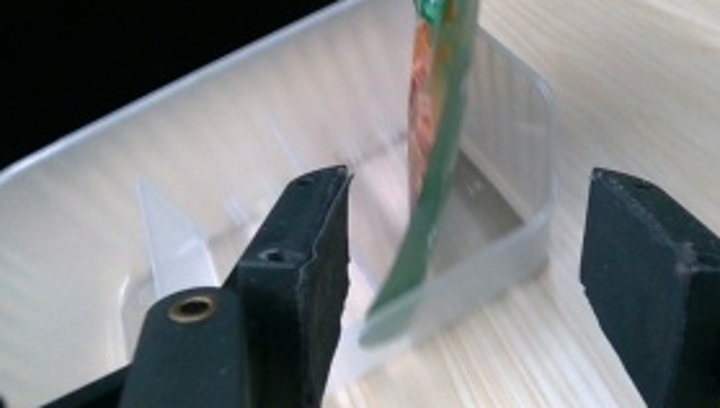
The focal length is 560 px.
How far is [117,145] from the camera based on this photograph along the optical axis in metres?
0.284

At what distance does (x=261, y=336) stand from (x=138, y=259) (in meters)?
0.278

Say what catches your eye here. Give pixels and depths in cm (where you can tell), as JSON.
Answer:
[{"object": "packet", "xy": [434, 117]}, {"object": "tub", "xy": [60, 233], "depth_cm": 29.4}]

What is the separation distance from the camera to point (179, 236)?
0.316 m

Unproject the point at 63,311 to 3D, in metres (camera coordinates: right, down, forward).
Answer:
(-0.141, 0.051, 0.287)

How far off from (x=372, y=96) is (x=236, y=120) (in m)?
0.077

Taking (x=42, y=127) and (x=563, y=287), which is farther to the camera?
(x=42, y=127)

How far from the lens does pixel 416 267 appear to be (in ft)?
0.676

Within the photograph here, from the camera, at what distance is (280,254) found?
0.246ft

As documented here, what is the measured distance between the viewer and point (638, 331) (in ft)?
0.267

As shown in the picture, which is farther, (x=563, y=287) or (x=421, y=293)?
(x=563, y=287)

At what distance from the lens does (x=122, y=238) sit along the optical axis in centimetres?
31.8

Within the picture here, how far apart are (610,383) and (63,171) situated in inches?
10.42

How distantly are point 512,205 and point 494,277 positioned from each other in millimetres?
61

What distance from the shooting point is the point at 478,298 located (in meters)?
0.249

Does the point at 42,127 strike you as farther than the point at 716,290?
Yes

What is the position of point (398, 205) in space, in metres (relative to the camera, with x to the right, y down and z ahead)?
(0.022, 0.000, 0.312)

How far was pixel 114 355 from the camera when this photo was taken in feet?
1.004
